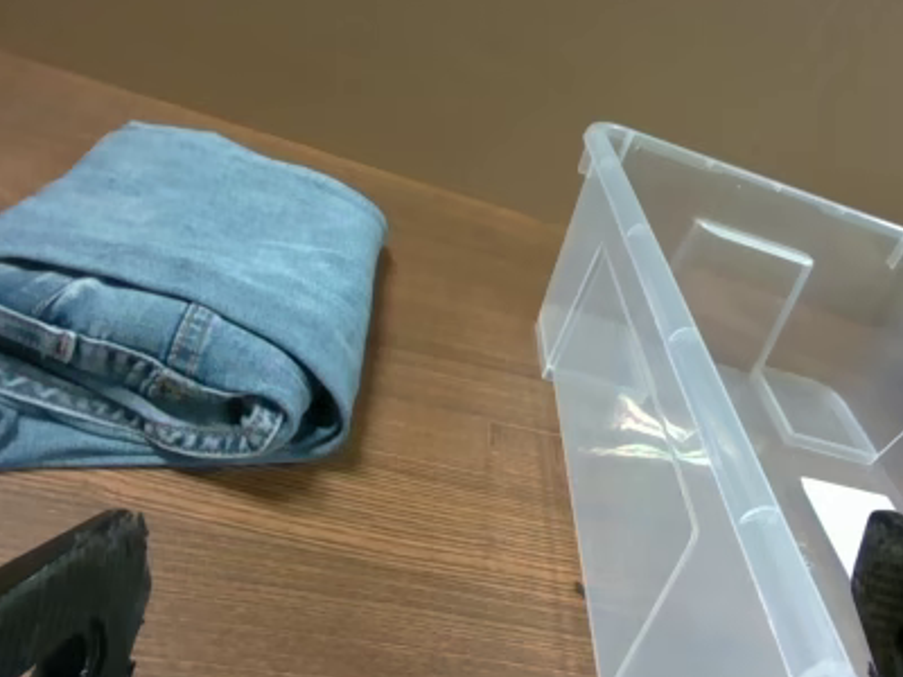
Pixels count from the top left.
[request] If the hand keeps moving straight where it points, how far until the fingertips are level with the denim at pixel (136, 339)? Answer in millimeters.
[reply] 173 millimeters.
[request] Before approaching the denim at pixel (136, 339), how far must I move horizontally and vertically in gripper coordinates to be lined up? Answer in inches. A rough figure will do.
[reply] Left 6 inches, down 3 inches.
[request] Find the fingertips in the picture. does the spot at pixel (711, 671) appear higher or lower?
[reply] Lower.
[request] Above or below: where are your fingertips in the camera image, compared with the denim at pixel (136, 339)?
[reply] Below.
